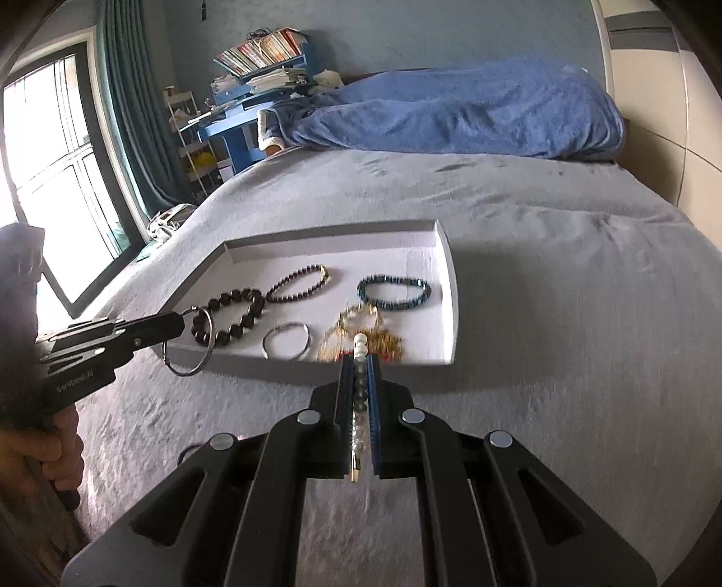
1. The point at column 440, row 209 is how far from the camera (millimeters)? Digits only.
404
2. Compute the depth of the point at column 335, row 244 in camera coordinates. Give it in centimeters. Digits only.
33.1
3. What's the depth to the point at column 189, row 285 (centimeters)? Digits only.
29.8
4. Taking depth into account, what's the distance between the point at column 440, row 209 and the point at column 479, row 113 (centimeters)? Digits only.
64.6
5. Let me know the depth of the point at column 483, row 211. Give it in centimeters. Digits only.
38.2
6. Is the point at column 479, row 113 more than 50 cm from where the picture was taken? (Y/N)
Y
